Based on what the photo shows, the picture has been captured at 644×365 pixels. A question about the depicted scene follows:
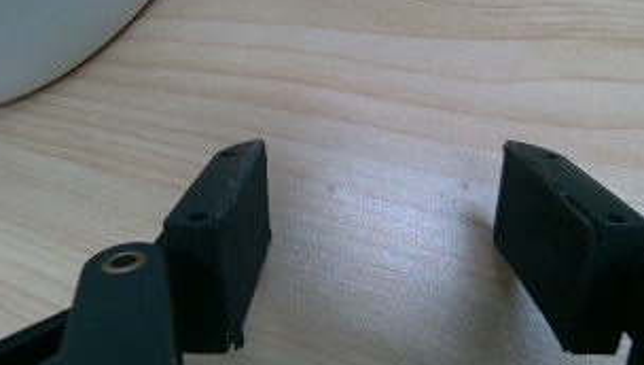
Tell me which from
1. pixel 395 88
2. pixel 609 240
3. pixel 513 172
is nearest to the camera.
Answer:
pixel 609 240

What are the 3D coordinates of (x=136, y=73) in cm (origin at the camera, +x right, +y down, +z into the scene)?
(-5.4, -3.2, 13.5)

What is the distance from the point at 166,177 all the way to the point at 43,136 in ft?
0.121

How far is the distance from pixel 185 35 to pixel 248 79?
0.089ft

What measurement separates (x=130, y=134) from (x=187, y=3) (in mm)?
50

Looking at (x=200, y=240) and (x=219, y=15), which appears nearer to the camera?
(x=200, y=240)

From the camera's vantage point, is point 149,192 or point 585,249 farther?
point 149,192

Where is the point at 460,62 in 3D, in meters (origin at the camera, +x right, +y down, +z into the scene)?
(0.042, -0.036, 0.134)

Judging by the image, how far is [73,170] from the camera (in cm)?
12.1

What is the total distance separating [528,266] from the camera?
8.2 cm

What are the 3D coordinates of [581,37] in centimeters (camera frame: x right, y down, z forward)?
(8.2, -4.6, 13.8)

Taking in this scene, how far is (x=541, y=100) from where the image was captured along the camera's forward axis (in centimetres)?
12.8

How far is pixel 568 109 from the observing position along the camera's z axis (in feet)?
0.414

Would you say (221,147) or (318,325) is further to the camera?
(221,147)

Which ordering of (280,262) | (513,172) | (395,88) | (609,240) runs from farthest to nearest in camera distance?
1. (395,88)
2. (280,262)
3. (513,172)
4. (609,240)

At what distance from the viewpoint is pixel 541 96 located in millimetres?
128

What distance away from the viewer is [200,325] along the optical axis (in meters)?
0.073

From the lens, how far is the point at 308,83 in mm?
132

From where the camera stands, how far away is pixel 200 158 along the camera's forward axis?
122 mm

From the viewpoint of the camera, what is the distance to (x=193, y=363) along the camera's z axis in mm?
100

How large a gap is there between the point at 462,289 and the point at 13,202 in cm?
11.1

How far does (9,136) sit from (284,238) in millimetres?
80

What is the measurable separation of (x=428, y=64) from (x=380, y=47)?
16 mm
